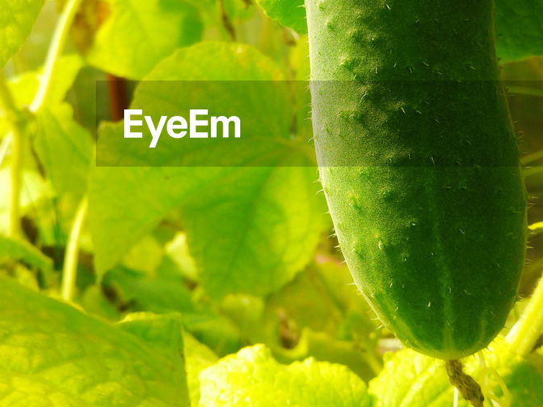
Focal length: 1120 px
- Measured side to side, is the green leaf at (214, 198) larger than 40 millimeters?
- Yes
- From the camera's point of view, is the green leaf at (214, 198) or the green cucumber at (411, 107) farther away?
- The green leaf
